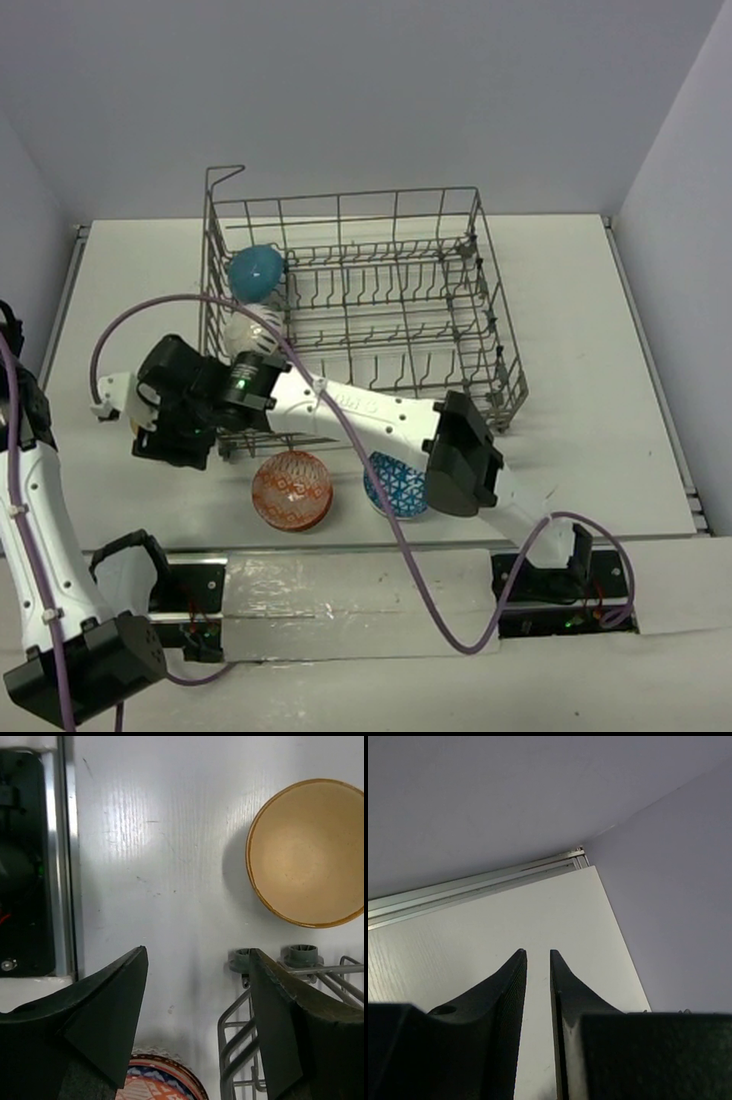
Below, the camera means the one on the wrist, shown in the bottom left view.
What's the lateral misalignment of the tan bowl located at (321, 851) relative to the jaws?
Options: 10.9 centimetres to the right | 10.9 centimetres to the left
10.9 centimetres to the right
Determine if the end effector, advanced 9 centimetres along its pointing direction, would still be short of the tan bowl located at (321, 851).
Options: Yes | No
Yes
